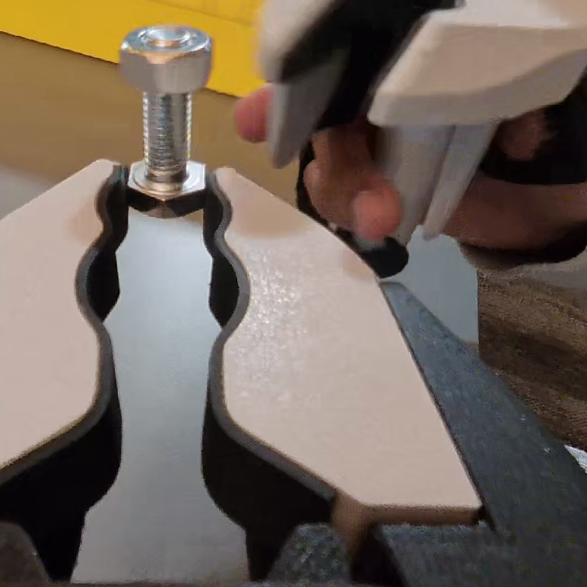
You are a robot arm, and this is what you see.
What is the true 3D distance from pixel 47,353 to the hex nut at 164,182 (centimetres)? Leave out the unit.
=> 5.6
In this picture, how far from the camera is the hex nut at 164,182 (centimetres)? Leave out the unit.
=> 12.4
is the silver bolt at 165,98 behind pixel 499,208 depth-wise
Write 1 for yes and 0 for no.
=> 0
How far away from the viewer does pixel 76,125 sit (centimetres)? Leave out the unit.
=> 32.2
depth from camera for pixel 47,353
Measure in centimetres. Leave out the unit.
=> 7.8
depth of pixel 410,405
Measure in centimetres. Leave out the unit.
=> 8.1
